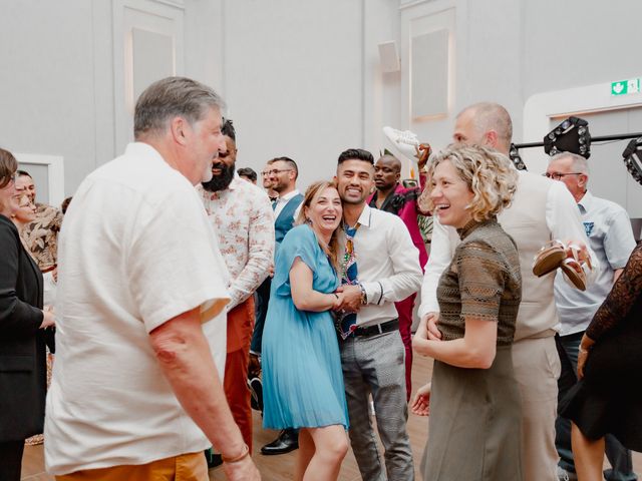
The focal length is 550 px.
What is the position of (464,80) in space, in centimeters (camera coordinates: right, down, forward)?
(168, -187, 643)

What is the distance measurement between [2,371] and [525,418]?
1858mm

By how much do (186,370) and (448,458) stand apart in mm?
852

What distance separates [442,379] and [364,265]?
93 centimetres

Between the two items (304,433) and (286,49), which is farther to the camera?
(286,49)

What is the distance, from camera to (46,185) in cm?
659

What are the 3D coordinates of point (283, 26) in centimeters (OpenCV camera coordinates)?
(-52, -296, 760)

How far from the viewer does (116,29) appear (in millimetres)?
7117

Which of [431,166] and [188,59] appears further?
[188,59]

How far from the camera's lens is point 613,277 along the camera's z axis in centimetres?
318

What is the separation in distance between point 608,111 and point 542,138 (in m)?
0.65

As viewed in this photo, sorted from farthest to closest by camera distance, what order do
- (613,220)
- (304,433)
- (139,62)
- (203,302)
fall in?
1. (139,62)
2. (613,220)
3. (304,433)
4. (203,302)

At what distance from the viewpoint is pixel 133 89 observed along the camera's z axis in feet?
24.2

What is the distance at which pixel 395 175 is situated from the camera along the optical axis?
445 cm

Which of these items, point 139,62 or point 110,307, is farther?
point 139,62

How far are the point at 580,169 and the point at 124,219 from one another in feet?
10.1

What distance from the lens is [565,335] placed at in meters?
3.05

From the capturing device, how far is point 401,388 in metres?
2.38

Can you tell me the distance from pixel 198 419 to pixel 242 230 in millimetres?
1686

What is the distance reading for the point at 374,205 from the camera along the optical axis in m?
4.53

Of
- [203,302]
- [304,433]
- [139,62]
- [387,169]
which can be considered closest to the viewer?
[203,302]

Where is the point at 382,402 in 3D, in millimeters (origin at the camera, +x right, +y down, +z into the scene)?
(266, 699, 2377)

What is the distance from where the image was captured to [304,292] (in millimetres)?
2230
